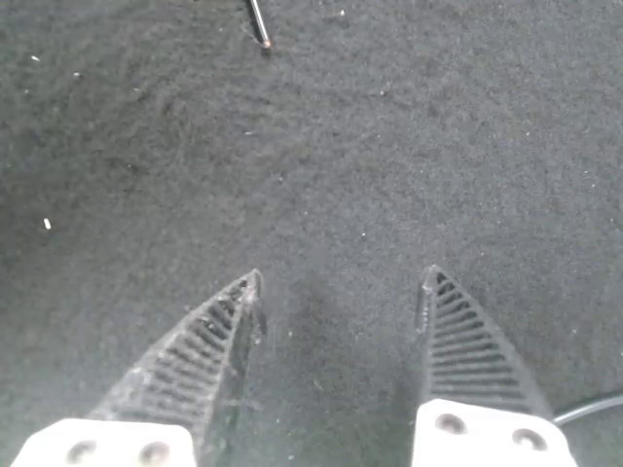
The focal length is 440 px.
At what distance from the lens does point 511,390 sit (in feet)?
0.286

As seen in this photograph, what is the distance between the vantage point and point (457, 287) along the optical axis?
11.7 centimetres

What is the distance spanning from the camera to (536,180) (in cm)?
16.4

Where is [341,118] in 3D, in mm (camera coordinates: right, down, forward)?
(12, -39, 157)

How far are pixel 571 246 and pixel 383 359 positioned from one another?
0.268 ft

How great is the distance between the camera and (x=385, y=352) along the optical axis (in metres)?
0.147

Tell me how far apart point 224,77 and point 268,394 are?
107 millimetres

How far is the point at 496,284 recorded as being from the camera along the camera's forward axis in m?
0.156

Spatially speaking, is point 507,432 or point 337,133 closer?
point 507,432

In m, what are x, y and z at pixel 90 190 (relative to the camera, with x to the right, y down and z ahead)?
(-0.069, -0.012, 0.142)

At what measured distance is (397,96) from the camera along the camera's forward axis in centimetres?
16.1

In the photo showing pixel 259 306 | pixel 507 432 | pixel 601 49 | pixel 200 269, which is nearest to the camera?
pixel 507 432

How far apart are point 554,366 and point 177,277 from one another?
0.433 ft

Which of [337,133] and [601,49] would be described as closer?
[337,133]

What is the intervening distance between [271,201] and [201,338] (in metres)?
0.060

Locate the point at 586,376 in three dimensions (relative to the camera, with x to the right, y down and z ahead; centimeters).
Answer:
(9.8, 5.2, 15.5)

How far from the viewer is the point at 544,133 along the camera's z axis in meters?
0.167

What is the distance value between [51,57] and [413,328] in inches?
5.91

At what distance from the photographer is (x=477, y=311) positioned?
108 millimetres

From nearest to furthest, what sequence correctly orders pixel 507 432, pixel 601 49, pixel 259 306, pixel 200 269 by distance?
pixel 507 432, pixel 259 306, pixel 200 269, pixel 601 49

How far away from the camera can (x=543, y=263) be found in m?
0.159

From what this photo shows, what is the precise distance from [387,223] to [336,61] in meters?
0.061
